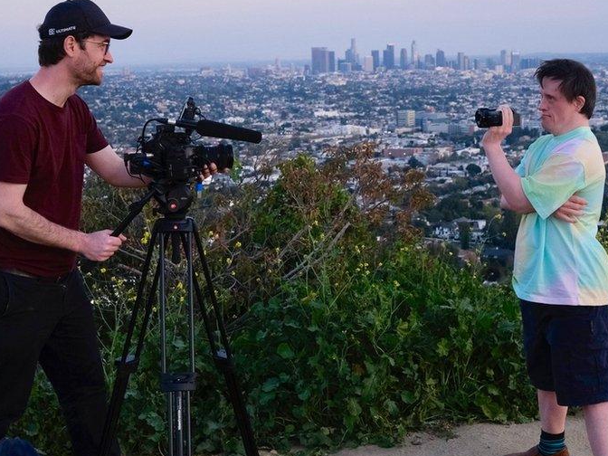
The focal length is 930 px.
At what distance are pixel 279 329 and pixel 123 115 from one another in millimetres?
4470

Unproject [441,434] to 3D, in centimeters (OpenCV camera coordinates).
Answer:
(70, 105, 470)

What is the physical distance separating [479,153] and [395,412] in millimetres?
6526

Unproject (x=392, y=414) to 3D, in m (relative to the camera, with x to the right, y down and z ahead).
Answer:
(0.45, 0.96, 4.73)

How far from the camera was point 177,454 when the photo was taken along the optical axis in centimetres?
347

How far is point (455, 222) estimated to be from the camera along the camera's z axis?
293 inches

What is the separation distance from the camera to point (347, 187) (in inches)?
260

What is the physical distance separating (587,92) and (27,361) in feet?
7.98

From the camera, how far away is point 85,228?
638cm

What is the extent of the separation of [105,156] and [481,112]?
1596 mm

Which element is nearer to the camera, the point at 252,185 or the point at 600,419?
the point at 600,419

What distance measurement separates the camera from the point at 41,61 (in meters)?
3.47

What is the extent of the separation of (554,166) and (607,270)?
512 mm

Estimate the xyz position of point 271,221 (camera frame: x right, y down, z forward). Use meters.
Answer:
(-0.22, -0.05, 6.36)

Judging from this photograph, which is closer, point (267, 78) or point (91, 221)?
point (91, 221)

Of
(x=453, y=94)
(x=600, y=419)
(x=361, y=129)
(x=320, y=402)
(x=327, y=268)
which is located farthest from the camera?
(x=453, y=94)

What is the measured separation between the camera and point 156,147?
133 inches

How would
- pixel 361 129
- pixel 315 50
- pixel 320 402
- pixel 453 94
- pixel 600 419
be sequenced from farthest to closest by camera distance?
pixel 315 50 → pixel 453 94 → pixel 361 129 → pixel 320 402 → pixel 600 419

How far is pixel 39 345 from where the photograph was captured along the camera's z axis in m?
3.55

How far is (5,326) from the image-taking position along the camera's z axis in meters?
3.45

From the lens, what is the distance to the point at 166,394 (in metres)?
3.85

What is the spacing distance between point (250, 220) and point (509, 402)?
7.32ft

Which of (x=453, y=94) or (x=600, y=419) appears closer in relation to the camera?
(x=600, y=419)
